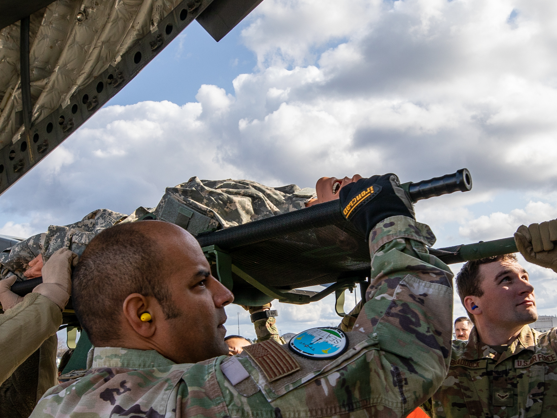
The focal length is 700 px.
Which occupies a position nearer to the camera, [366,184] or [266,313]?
[366,184]

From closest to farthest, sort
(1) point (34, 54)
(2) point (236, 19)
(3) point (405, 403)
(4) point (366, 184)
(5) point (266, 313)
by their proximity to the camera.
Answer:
(3) point (405, 403) < (4) point (366, 184) < (5) point (266, 313) < (2) point (236, 19) < (1) point (34, 54)

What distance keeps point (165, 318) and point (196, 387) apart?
29 centimetres

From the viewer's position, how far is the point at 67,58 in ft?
18.8

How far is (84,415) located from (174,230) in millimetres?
477

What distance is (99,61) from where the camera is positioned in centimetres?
556

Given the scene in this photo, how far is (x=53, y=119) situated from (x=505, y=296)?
4089mm

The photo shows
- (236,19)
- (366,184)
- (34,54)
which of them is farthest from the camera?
(34,54)

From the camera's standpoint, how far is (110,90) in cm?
535

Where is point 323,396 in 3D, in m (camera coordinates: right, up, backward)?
(0.09, -0.36, -1.32)

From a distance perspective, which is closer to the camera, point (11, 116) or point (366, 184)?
point (366, 184)

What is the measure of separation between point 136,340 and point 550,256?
123cm

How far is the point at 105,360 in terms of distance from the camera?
163cm

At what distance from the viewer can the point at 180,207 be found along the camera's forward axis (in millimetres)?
2250

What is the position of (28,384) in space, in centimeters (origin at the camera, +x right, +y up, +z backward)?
(-97, -69, -289)

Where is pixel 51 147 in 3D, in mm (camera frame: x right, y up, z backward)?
(-1751, 481, -5767)

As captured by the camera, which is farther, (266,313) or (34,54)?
(34,54)

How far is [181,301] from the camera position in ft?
5.46

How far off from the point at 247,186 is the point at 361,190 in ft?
4.06

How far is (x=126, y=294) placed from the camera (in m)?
1.66

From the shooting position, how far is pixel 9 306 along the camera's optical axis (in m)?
2.46

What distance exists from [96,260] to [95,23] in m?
4.26

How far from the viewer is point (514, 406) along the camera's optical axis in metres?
2.59
